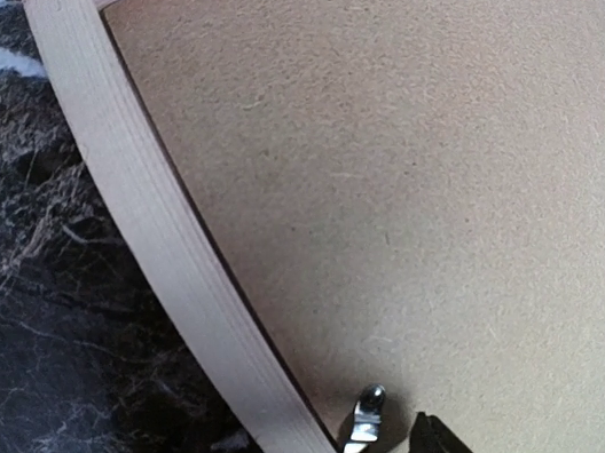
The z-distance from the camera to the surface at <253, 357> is 8.0 centimetres.
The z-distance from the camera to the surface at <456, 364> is 10.3 centimetres.
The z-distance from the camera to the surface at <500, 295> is 10.5 centimetres.
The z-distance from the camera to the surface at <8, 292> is 7.8 centimetres.
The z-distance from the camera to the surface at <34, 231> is 8.0 centimetres.
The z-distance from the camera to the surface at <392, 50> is 9.2 centimetres.
